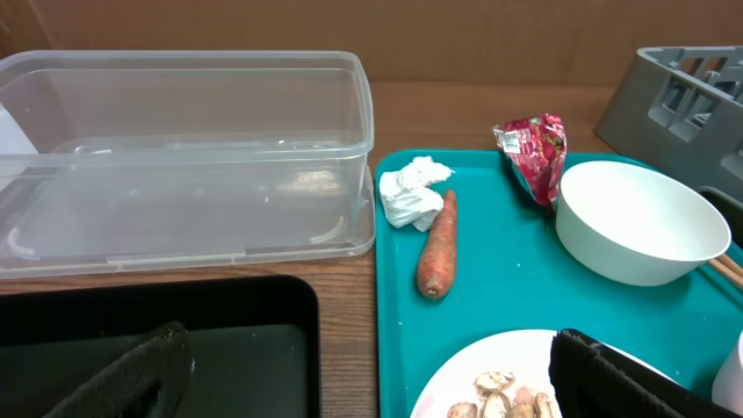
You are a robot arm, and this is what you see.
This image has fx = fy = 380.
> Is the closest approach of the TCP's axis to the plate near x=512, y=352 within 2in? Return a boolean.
false
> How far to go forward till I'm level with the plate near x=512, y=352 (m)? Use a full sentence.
Moving straight along its axis, the tool tip reaches the level of the plate near x=512, y=352 after 0.101m.
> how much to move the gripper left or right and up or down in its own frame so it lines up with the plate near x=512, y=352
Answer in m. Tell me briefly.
Move the gripper 0.088m right and 0.111m down.
